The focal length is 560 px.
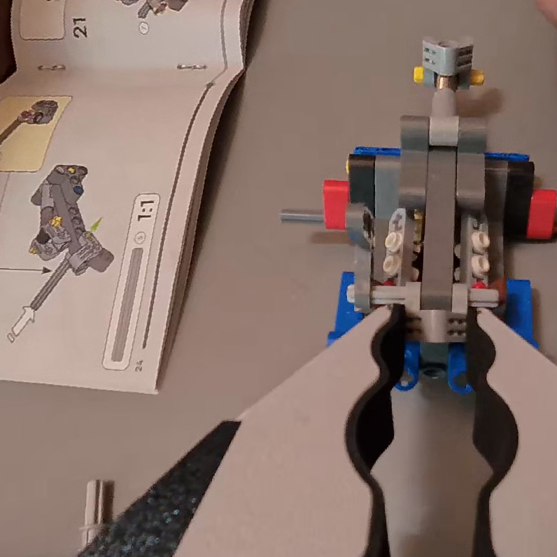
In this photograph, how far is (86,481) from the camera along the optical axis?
0.639 ft

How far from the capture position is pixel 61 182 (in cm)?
24.6

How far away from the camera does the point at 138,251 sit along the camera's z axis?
0.222 metres

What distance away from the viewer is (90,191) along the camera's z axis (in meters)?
0.239

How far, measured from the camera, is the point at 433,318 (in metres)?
0.139
